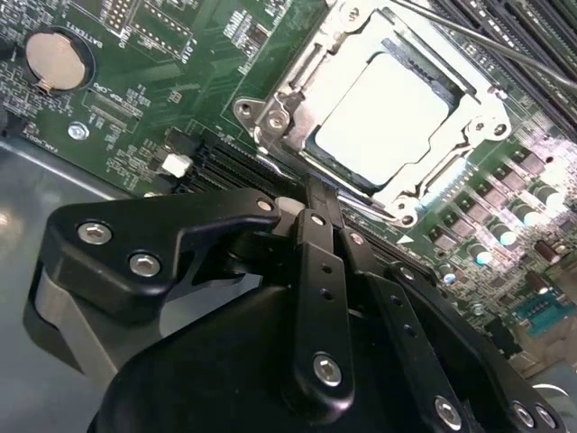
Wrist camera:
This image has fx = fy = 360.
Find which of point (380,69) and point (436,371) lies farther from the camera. point (380,69)
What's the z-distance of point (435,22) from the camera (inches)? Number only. 5.1
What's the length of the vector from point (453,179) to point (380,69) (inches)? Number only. 2.6
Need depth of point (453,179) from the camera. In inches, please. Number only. 6.6
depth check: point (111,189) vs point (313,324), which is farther point (111,189)
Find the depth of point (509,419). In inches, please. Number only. 2.9
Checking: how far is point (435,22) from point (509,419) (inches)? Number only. 5.0
